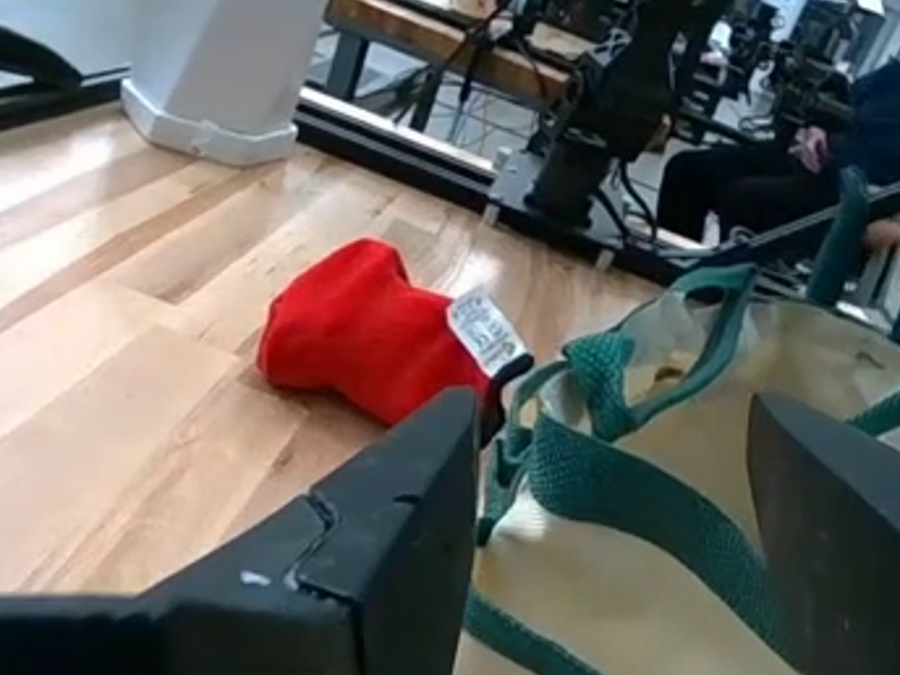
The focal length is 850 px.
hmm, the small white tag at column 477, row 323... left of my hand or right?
Left
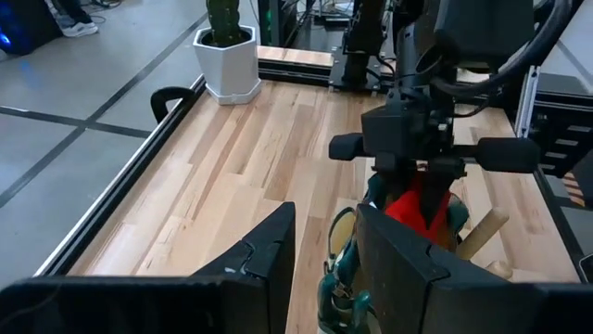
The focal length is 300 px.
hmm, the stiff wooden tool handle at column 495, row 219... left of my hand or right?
Right
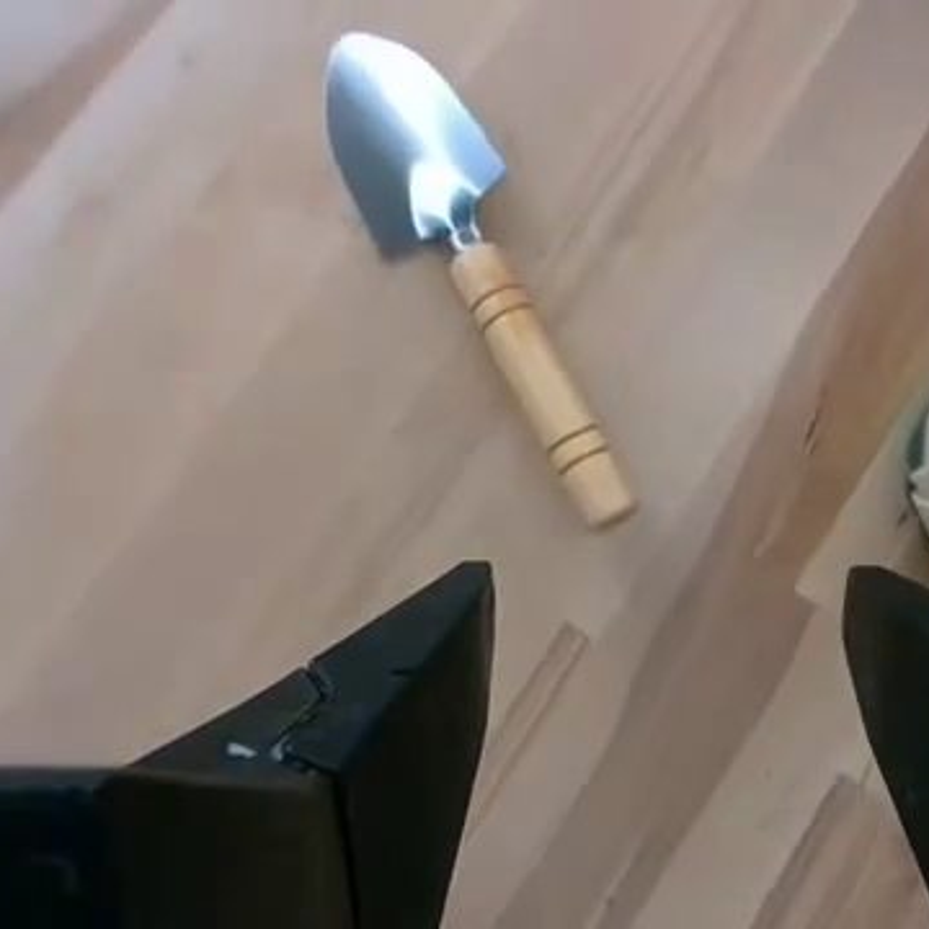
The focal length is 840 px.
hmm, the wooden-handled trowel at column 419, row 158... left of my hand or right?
Left
